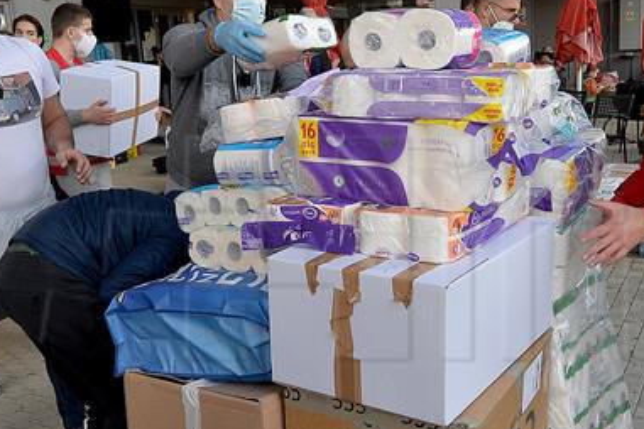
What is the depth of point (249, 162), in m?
2.133
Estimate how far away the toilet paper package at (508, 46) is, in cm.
238.7
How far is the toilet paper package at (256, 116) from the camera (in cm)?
218.2
